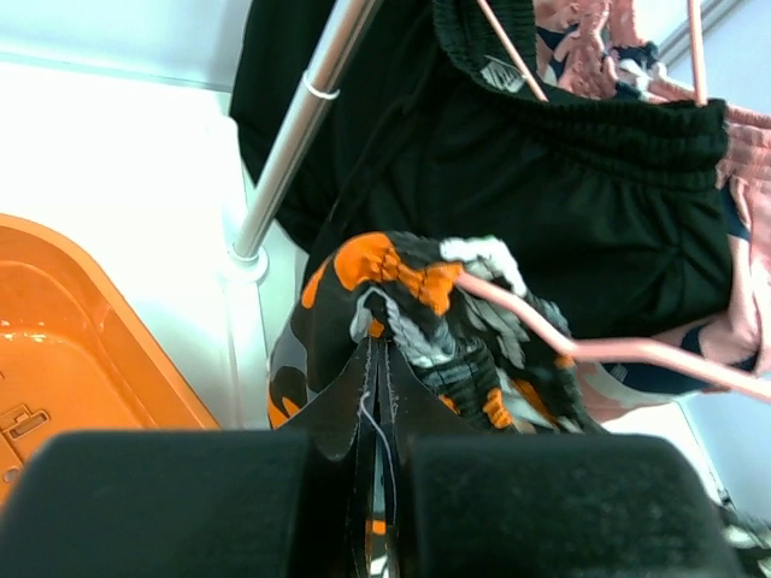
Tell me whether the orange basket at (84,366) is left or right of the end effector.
Left, I think.
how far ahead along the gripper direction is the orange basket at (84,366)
Approx. 11.5 centimeters.
